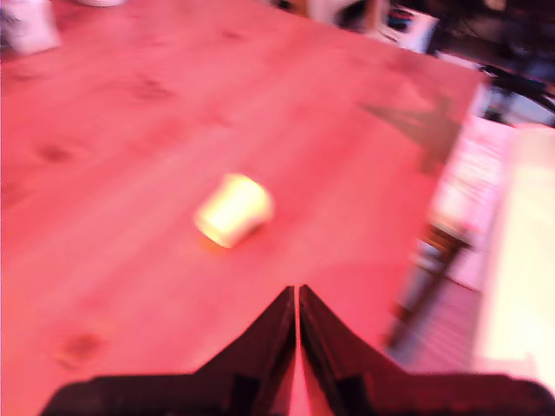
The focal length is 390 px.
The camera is 21.3 centimeters above the table.
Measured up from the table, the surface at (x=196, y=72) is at 0.0 centimeters.
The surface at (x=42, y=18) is 3.6 centimeters above the table.
